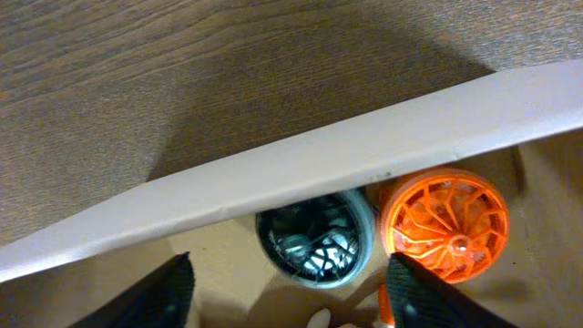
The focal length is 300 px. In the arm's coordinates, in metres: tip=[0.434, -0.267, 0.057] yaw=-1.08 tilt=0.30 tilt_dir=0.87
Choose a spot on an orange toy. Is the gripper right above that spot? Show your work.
Orange toy: at (444, 214)
Where the gripper would land: (299, 229)
Gap right in the picture ≈ 0.059 m
Gap up in the picture ≈ 0.009 m
Picture right, in the arm's axes = (cos(yaw), sin(yaw)) = (cos(-1.08), sin(-1.08)) = (0.471, -0.882)
Picture up, in the arm's axes = (-sin(yaw), cos(yaw)) = (0.882, 0.471)
Move = gap right · picture right + gap up · picture up = 0.059 · (0.471, -0.882) + 0.009 · (0.882, 0.471) = (0.036, -0.048) m
Target = tip + move = (0.434, -0.267) + (0.036, -0.048) = (0.470, -0.315) m
Length of the move = √(0.036² + (-0.048)²) = 0.060 m
Lined up (within 0.02 m)? 0.060 ≥ 0.02, so no
